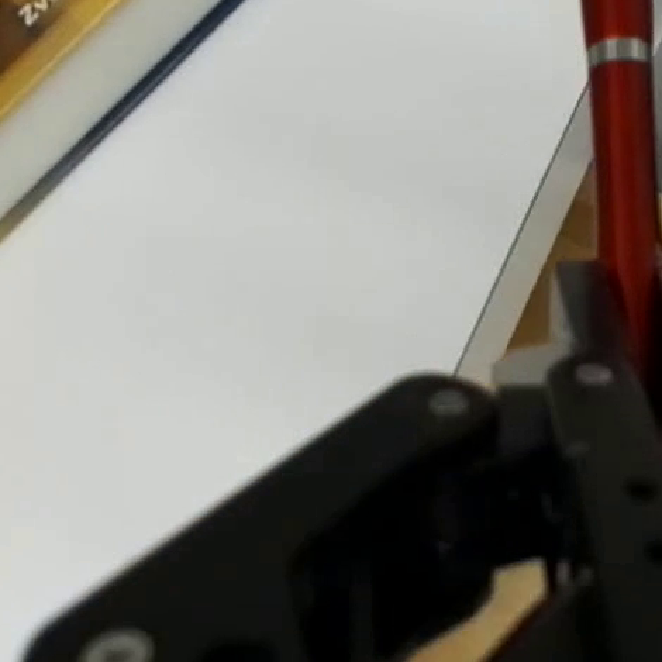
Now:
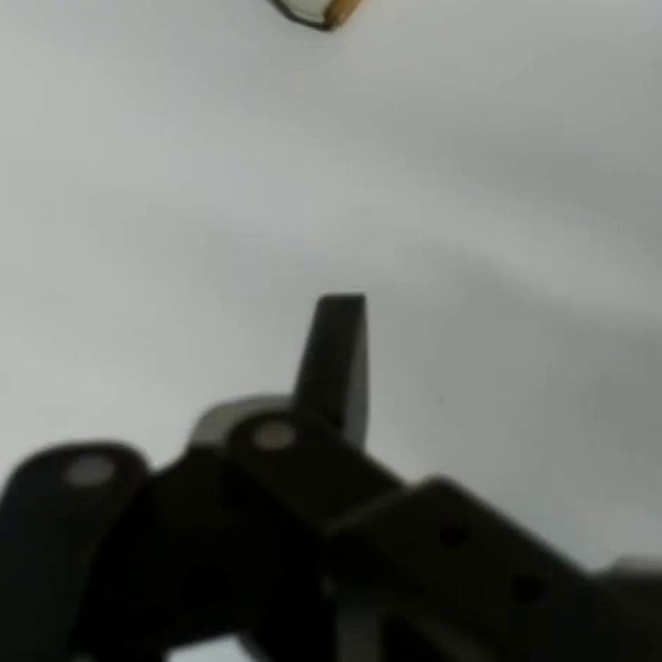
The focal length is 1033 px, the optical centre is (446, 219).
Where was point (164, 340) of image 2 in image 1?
out of view
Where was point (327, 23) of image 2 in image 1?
out of view
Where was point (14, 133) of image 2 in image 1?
out of view
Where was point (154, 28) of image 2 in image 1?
out of view
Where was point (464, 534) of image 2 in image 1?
on the gripper
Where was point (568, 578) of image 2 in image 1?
on the gripper
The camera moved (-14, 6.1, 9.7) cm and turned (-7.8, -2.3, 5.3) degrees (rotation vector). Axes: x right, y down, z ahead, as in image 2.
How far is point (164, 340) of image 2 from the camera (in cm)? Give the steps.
In image 1: out of view, so can't triangulate
Estimated depth ≈ 25.7 cm
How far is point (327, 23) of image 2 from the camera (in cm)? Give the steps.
In image 1: out of view, so can't triangulate
Estimated depth ≈ 24.9 cm
